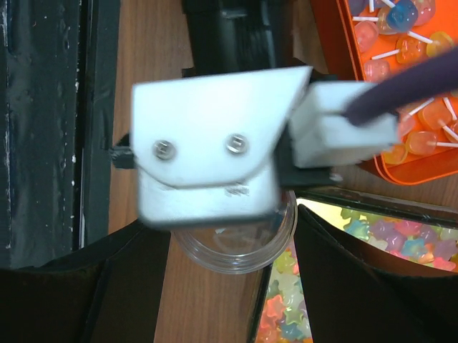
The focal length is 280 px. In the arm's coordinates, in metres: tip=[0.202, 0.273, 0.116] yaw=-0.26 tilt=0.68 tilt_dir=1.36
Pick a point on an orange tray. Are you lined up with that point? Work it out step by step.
Orange tray: at (336, 24)
Going straight down, the gripper lands at: (237, 172)
Gap right in the picture ≈ 0.068 m
Gap up in the picture ≈ 0.111 m
Picture right, in the arm's axes = (cos(yaw), sin(yaw)) = (cos(-0.26), sin(-0.26)) = (0.966, -0.257)
Picture up, in the arm's axes = (-sin(yaw), cos(yaw)) = (0.257, 0.966)
Move = gap right × picture right + gap up × picture up = 0.068 × (0.966, -0.257) + 0.111 × (0.257, 0.966) = (0.094, 0.090) m
New position = tip + move = (0.202, 0.273) + (0.094, 0.090) = (0.296, 0.363) m
Distance to move = √(0.094² + 0.090²) = 0.130 m
Lined up (within 0.02 m)? 0.130 ≥ 0.02, so no
